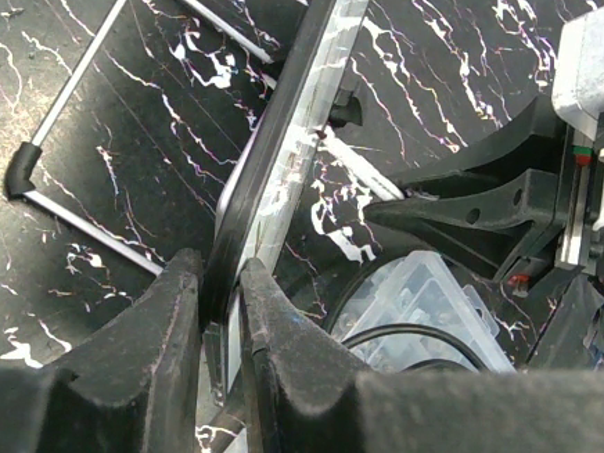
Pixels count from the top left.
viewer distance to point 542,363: 50 cm
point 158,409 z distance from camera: 7 cm
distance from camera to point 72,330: 29 cm
